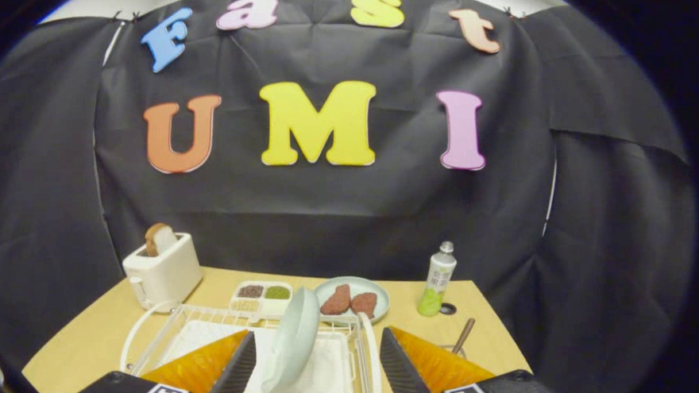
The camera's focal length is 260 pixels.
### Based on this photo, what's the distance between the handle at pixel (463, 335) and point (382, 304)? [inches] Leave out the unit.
11.7

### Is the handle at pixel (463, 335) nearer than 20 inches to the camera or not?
Yes

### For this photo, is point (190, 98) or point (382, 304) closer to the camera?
point (382, 304)

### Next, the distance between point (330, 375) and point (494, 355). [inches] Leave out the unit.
14.4

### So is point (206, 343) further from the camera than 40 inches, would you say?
No

